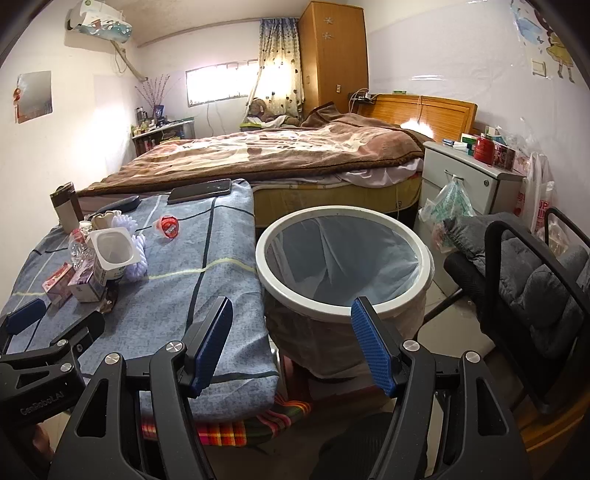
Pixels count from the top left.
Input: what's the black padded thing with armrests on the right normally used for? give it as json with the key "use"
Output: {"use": "sitting on"}
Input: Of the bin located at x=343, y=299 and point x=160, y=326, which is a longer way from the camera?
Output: bin located at x=343, y=299
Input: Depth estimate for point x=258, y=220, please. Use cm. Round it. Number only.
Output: 88
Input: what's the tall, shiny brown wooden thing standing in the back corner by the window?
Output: it's a wooden wardrobe or cupboard.
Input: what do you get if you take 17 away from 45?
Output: 28
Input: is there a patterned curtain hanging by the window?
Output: yes, there's a patterned curtain hanging beside the window.
